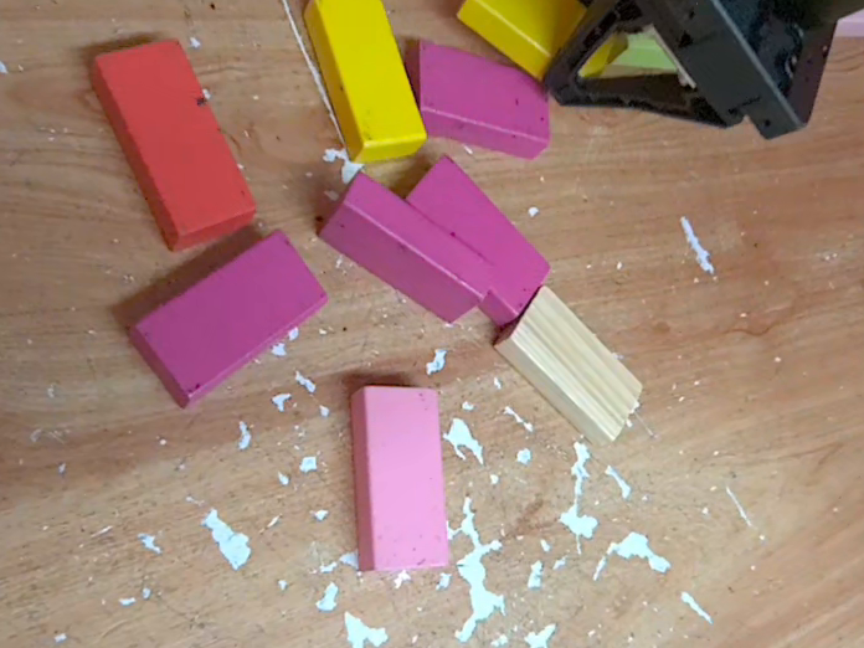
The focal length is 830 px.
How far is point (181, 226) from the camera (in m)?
0.27
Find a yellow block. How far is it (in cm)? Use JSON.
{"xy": [354, 40], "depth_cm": 31.0}
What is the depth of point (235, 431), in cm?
27.9
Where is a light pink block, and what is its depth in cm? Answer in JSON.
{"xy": [395, 417], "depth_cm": 29.2}
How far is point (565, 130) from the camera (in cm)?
36.5
